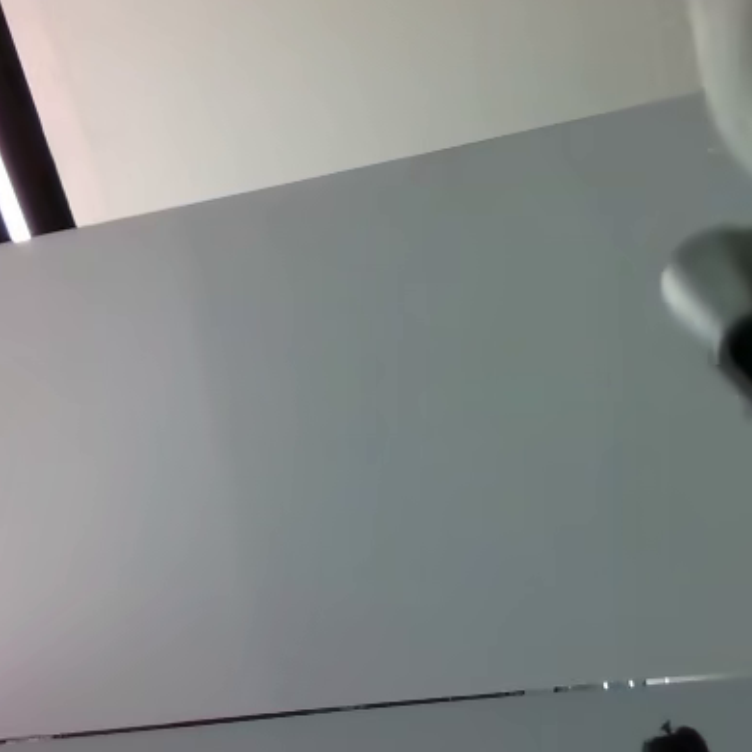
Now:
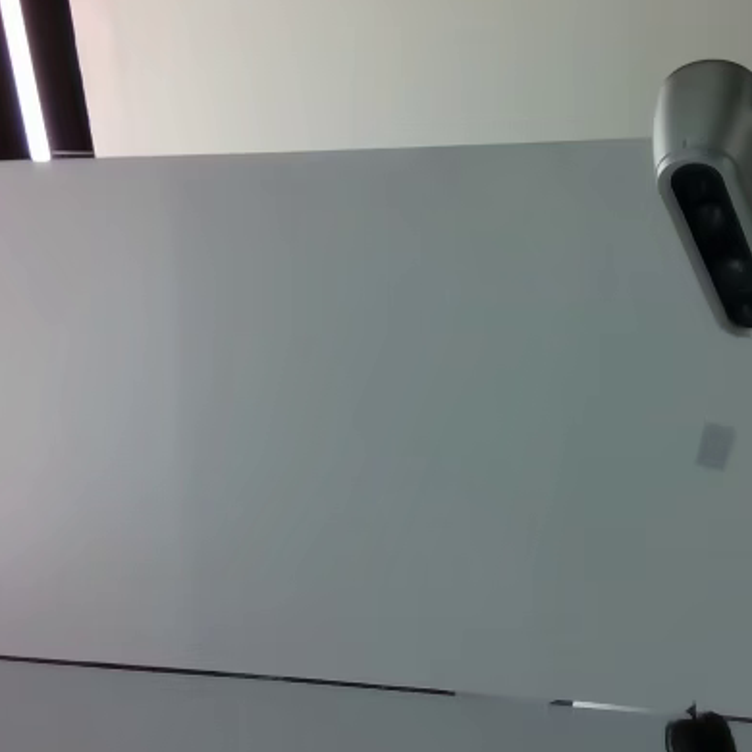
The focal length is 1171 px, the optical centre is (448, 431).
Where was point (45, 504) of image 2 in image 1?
[97, 572]
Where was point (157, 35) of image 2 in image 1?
[117, 101]
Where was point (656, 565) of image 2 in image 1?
[716, 532]
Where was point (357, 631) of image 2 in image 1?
[428, 647]
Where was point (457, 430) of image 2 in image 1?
[496, 431]
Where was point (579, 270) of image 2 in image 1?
[591, 251]
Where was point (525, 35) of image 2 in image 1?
[480, 40]
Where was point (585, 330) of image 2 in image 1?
[607, 310]
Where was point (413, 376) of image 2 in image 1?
[443, 384]
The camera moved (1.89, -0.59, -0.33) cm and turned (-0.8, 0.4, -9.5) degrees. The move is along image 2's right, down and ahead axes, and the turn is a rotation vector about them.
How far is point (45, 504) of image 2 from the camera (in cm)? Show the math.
In image 1: (97, 572)
Lens distortion: small
Without the rotation = (97, 572) rotated by (0.8, -0.4, 9.5) degrees = (71, 495)
Disparity in x = 71 - 45 = 26 px
Pixels from centre = 71 - 448 = -377 px
Depth = (focal length × move right - pixels from centre × move ahead) / disparity = (1171 × 1.89 - (-377) × (-0.33)) / 26 = (2213.19 - 124.41) / 26 = 2088.78 / 26 = 80.3 cm
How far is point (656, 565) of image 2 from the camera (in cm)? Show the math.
In image 1: (716, 532)
Lens distortion: small
Without the rotation = (716, 532) rotated by (0.8, -0.4, 9.5) degrees = (688, 558)
Disparity in x = 688 - 656 = 32 px
Pixels from centre = 688 - 448 = 240 px
Depth = (focal length × move right - pixels from centre × move ahead) / disparity = (1171 × 1.89 - 240 × (-0.33)) / 32 = (2213.19 - (-79.2)) / 32 = 2292.39 / 32 = 71.6 cm
